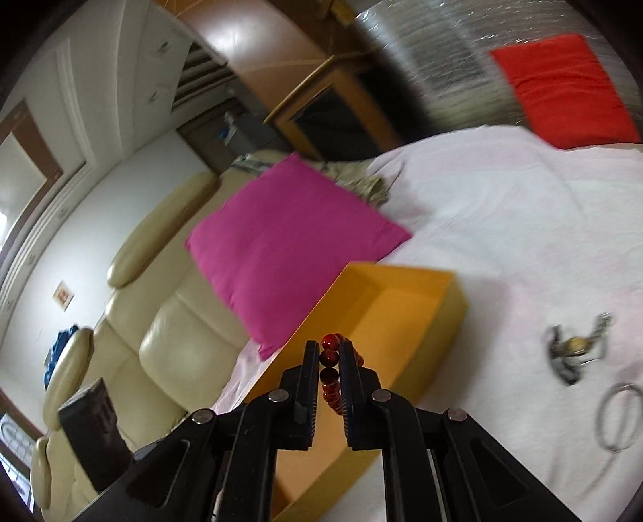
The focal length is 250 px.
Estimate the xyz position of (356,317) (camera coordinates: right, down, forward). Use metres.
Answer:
(0.049, 0.055, 0.387)

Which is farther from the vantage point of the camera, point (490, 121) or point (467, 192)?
point (490, 121)

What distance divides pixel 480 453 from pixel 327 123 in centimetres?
98.6

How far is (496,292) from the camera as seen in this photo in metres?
0.244

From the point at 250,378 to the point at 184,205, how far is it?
0.557 meters

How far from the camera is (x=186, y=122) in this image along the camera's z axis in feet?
10.892

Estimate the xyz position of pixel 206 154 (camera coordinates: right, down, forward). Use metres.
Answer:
(-2.152, -2.317, 3.649)

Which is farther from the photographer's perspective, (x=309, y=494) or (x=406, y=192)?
(x=406, y=192)

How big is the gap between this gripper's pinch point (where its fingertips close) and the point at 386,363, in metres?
0.187

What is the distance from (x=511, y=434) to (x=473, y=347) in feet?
0.357

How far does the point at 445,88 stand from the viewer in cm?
60.1

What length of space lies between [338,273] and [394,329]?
0.164 meters

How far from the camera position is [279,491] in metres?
0.236

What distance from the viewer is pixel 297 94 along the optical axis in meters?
0.701

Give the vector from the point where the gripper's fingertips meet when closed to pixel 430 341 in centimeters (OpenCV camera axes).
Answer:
(10.2, 2.1, 9.2)

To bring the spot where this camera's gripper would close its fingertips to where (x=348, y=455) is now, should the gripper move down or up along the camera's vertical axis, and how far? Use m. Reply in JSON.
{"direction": "down", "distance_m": 0.122}

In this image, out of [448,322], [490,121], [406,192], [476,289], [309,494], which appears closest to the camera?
[309,494]

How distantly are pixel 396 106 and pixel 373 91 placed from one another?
118 mm

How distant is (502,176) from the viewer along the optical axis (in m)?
0.344

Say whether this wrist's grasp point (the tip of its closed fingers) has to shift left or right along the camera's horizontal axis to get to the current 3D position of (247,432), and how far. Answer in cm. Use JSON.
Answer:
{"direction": "left", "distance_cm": 2.3}

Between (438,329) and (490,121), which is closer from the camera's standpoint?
(438,329)

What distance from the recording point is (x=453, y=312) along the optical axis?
0.240 meters

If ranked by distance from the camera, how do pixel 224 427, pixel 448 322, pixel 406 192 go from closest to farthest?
pixel 224 427
pixel 448 322
pixel 406 192

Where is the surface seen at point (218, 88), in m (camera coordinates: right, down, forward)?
(-2.026, -3.658, 3.241)

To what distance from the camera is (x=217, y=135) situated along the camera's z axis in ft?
12.215

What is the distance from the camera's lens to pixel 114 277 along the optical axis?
54.9 cm

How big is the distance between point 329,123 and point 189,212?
591mm
